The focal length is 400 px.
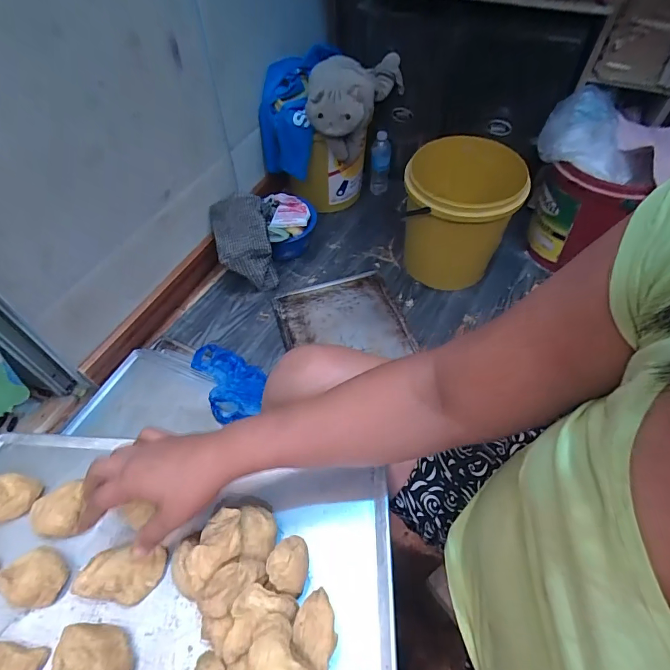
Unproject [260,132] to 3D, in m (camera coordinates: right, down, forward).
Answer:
(-0.239, -0.644, 1.278)

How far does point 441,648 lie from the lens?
2.172 feet

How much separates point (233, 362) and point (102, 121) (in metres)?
0.59

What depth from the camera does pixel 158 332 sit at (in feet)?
3.42

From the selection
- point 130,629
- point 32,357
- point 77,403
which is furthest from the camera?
point 77,403

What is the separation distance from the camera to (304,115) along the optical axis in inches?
41.47

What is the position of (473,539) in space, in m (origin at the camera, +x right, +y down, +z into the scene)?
(0.134, 0.198, 0.387)

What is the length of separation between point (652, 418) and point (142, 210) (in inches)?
46.57

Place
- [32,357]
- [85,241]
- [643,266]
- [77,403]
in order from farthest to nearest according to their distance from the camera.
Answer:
[85,241] > [77,403] > [32,357] > [643,266]

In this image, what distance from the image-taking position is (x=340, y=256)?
1.20 m

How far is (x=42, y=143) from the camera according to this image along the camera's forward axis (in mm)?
871

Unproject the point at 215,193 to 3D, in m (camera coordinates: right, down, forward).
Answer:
(-0.344, -0.410, 1.159)

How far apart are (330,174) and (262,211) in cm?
24.5

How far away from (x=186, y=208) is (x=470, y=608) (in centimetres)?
112.3

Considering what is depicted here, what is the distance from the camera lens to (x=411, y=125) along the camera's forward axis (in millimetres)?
1194

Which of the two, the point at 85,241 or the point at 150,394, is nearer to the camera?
the point at 150,394

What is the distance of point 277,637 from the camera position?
305 mm

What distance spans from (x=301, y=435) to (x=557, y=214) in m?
0.96

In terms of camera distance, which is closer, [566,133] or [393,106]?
[566,133]

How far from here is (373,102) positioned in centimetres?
108.3

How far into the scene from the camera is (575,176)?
0.89 metres

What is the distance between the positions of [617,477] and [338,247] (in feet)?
3.52

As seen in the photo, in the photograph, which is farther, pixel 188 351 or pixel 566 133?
pixel 188 351
